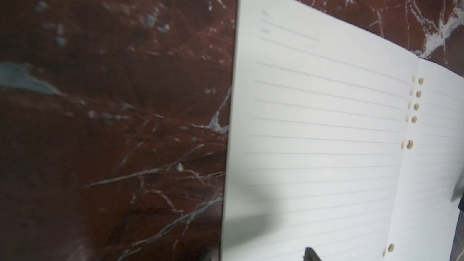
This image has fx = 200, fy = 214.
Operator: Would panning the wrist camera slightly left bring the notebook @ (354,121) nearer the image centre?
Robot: No.
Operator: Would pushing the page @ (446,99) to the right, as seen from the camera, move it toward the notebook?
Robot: No.
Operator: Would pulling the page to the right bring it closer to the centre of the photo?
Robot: No.
